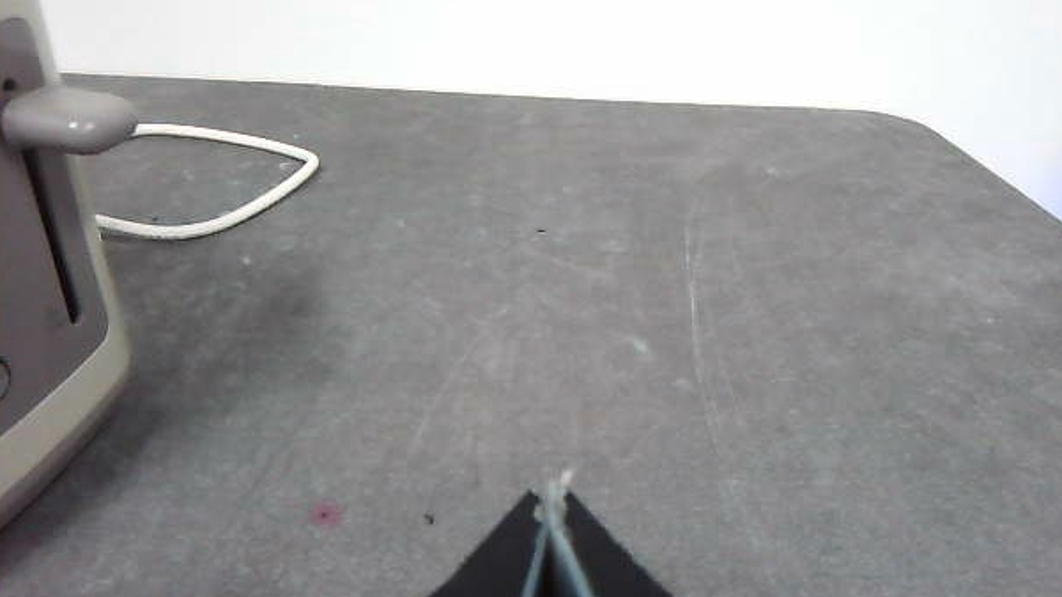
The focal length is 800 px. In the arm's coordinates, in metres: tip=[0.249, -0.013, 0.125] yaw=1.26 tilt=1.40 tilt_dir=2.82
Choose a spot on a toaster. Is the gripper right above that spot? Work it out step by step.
Toaster: at (32, 337)
Spot straight below the gripper: below the picture
Error right in the picture ≈ -0.161 m
Error up in the picture ≈ 0.114 m
Picture right, in the arm's axes = (cos(yaw), sin(yaw)) = (cos(1.26), sin(1.26)) = (0.306, 0.952)
Picture up, in the arm's axes = (-sin(yaw), cos(yaw)) = (-0.952, 0.306)
Move = error right · picture right + error up · picture up = -0.161 · (0.306, 0.952) + 0.114 · (-0.952, 0.306) = (-0.158, -0.118) m
Target = tip + move = (0.249, -0.013) + (-0.158, -0.118) = (0.091, -0.131) m
Length of the move = √((-0.158)² + (-0.118)²) = 0.197 m
Lined up (within 0.02 m)? 0.197 ≥ 0.02, so no
